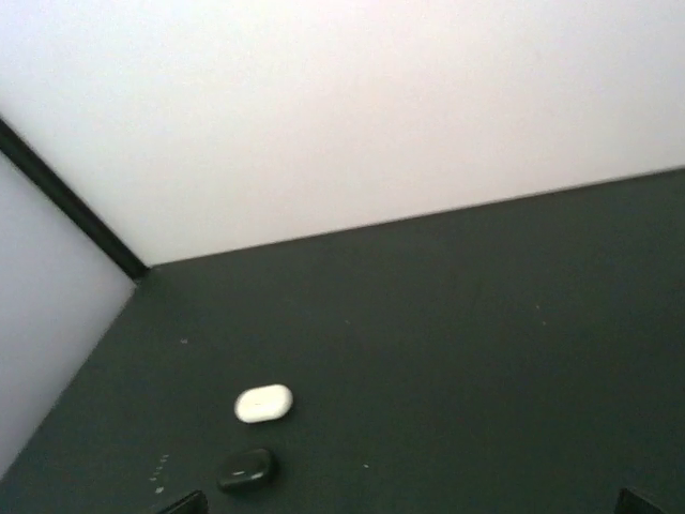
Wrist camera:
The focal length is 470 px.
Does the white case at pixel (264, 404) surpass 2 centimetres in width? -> Yes
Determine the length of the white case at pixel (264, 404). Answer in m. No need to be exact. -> Approximately 0.07 metres
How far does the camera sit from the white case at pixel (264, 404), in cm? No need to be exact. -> Approximately 52 centimetres
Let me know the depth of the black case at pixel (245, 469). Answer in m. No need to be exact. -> Approximately 0.47 metres
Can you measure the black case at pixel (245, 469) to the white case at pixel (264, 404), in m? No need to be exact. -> Approximately 0.07 metres
